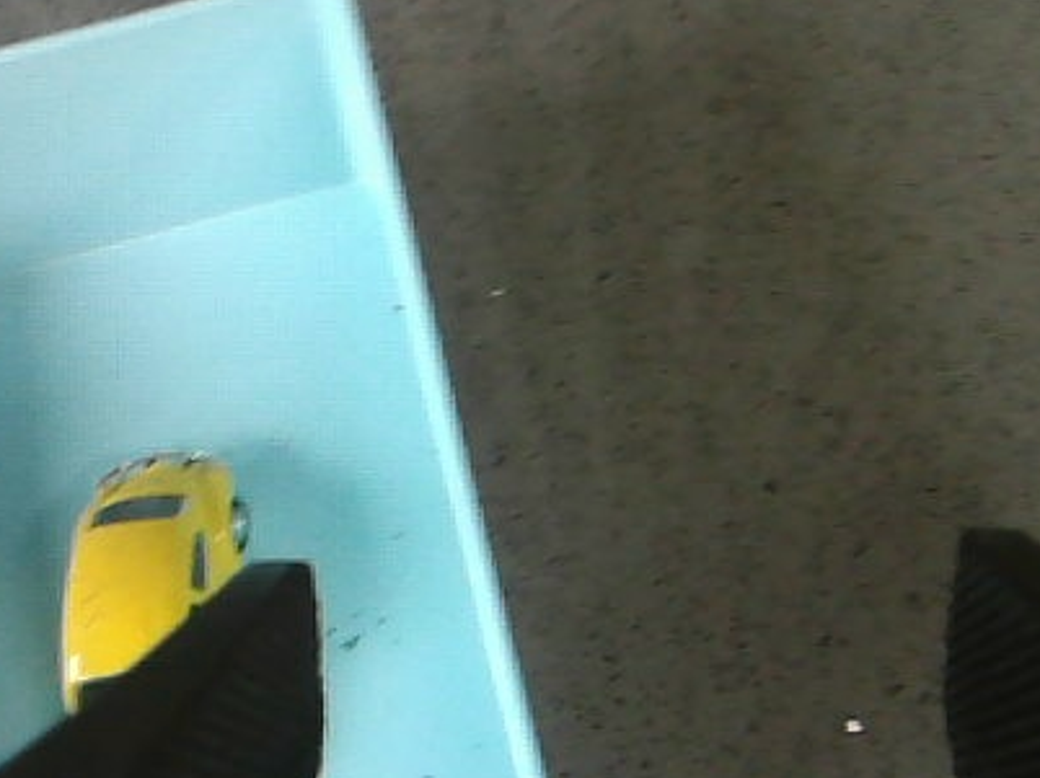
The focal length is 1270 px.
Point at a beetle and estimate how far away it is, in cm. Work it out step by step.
Location: (146, 567)
Edge pixels: (62, 625), (232, 470)
Size in pixels = √((232 − 62)² + (625 − 470)²) = 230 px
Real size ≈ 6.5 cm
Depth = focal length × real size ÷ size in pixels = 1270 × 6.5 ÷ 230 = 35.9 cm
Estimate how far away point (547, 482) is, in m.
0.416
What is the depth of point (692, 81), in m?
0.482
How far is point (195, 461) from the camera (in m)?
0.396
